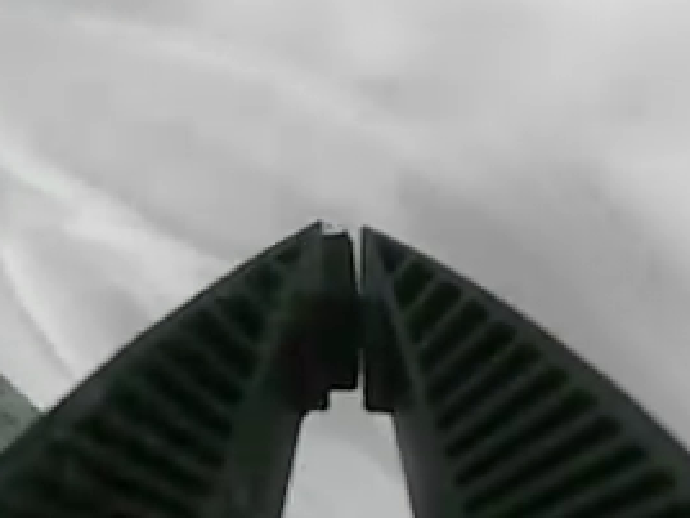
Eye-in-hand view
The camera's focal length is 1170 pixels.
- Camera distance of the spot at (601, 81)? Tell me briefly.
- Maybe 5.2 inches.
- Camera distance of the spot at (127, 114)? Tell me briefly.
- Maybe 5.6 inches.
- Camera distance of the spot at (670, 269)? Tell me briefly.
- Maybe 5.8 inches.
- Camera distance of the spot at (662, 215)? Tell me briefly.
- Maybe 5.6 inches.
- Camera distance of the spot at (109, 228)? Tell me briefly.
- Maybe 6.0 inches.
